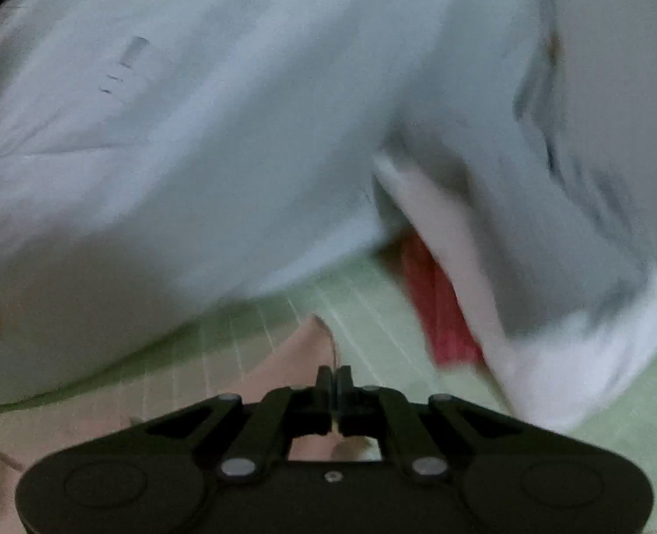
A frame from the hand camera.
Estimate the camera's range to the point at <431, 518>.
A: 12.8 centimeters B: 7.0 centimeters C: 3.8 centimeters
C: 3.8 centimeters
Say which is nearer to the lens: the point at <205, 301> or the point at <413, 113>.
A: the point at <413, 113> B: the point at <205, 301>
A: the point at <413, 113>
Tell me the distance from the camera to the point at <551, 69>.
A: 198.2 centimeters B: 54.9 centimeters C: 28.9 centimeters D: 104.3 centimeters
C: 28.9 centimeters
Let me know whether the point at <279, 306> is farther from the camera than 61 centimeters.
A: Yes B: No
B: No
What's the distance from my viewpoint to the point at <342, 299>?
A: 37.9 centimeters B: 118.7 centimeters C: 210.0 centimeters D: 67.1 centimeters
A: 37.9 centimeters
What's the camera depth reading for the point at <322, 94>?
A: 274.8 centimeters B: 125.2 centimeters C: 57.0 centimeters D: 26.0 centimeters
D: 26.0 centimeters
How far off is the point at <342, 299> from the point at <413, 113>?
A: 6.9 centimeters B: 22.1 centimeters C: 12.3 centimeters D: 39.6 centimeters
B: 22.1 centimeters
